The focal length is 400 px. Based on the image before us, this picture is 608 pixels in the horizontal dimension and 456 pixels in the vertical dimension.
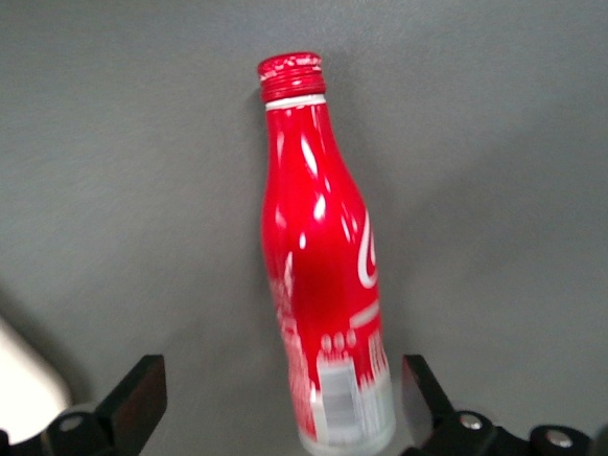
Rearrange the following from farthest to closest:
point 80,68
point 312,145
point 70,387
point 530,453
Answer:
1. point 70,387
2. point 80,68
3. point 312,145
4. point 530,453

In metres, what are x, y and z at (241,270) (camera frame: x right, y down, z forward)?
(-0.033, 0.022, 0.212)

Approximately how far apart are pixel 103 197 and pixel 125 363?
92 mm

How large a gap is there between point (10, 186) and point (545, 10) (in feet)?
0.91

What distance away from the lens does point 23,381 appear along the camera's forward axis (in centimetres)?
21.3

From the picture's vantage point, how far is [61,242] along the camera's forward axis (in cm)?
20.5

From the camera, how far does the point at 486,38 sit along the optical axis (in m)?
0.20

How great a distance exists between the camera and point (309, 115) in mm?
161

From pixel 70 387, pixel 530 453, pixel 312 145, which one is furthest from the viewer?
pixel 70 387

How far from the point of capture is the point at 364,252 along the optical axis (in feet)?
0.55

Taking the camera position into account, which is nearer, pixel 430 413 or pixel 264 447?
pixel 430 413

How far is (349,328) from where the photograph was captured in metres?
0.17

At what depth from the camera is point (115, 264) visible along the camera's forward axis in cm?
20.8

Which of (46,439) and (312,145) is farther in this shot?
(312,145)

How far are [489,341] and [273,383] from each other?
12.7 centimetres

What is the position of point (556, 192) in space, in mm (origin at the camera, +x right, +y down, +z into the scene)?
(136, -19, 215)

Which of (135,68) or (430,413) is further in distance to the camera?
(135,68)

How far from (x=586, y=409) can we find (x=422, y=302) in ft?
0.43

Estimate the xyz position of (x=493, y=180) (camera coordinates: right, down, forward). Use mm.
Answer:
(100, -25, 211)

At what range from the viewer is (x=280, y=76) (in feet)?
0.52

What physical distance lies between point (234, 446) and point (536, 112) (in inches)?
9.77

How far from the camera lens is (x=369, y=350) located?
0.17 m

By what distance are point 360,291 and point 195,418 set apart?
0.440 feet
